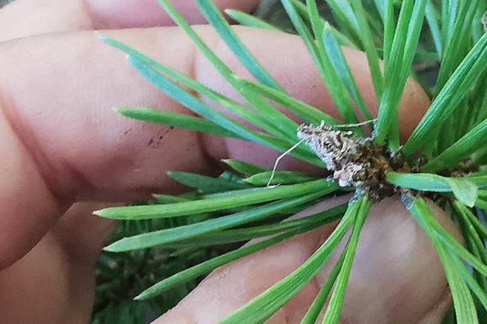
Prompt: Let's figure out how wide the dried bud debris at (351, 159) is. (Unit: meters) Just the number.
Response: 0.006

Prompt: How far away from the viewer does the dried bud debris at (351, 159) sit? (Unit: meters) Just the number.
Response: 0.096

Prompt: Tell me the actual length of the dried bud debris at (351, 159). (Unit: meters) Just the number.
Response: 0.013

